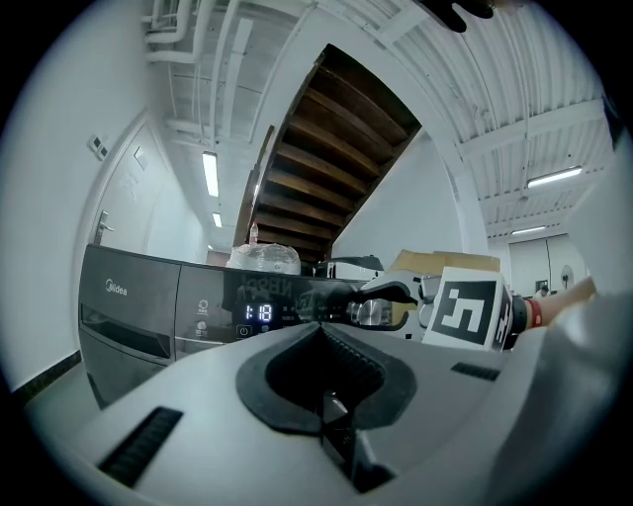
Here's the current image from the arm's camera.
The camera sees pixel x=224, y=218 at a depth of 3.95m.
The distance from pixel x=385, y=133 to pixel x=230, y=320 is 1.95m.
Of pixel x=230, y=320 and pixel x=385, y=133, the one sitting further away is pixel x=385, y=133.
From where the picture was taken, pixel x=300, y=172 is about 1.46m away.
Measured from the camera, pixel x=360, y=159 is 1.43m away.
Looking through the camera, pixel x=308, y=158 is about 1.34m away.
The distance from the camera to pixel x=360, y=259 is 1.32m.
